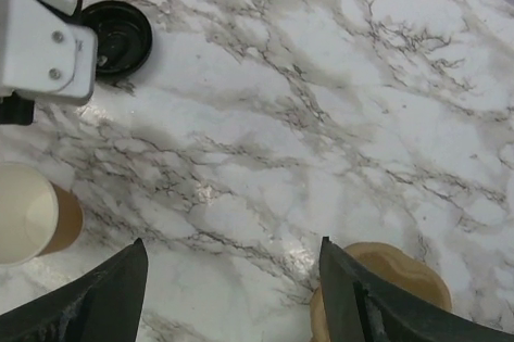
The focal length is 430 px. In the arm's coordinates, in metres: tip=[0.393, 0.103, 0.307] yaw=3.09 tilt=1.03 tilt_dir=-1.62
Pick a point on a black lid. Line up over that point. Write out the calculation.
Black lid: at (120, 24)
Where the gripper would land: (246, 263)
Error right in the picture: about -0.137 m
Error up in the picture: about 0.261 m
Picture right, in the arm's axes = (cos(yaw), sin(yaw)) = (cos(3.09), sin(3.09)) = (-0.999, 0.052)
Picture up, in the arm's axes = (-sin(yaw), cos(yaw)) = (-0.052, -0.999)
Move = error right * picture right + error up * picture up = -0.137 * (-0.999, 0.052) + 0.261 * (-0.052, -0.999) = (0.123, -0.268) m
Goal = tip + move = (0.393, 0.103) + (0.123, -0.268) = (0.516, -0.165) m
Distance to move = sqrt(0.123^2 + (-0.268)^2) = 0.295 m
Lined up already (within 0.02 m)? 0.295 >= 0.02, so no
